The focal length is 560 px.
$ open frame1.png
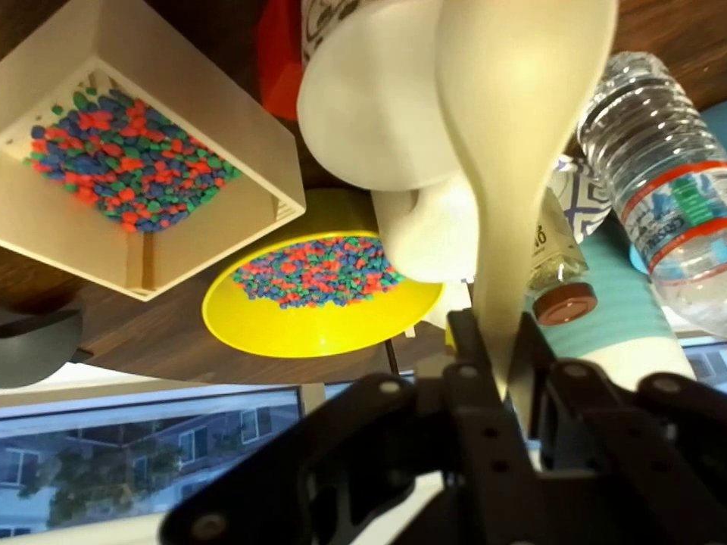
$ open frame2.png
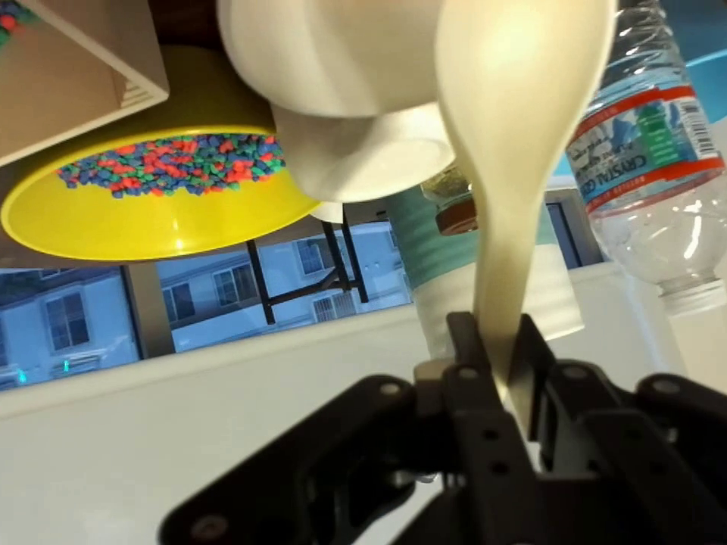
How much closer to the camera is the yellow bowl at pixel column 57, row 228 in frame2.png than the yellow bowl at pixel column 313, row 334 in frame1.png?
151mm
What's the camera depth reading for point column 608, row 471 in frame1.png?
92mm
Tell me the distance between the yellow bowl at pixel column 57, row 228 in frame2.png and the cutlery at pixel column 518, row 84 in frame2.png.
288mm
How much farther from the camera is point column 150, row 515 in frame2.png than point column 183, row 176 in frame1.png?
465mm
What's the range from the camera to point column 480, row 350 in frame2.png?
140mm
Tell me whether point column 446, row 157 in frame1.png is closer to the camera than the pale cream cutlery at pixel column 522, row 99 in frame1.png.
no
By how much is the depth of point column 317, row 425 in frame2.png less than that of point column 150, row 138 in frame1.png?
223mm
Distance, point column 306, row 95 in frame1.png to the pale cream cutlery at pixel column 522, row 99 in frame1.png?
80mm
